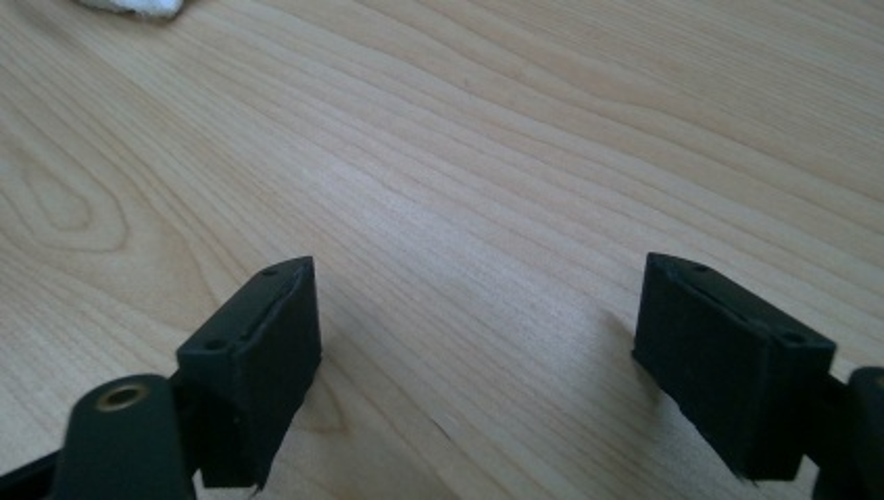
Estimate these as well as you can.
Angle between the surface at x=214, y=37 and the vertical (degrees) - 90°
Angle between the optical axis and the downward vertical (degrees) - 30°
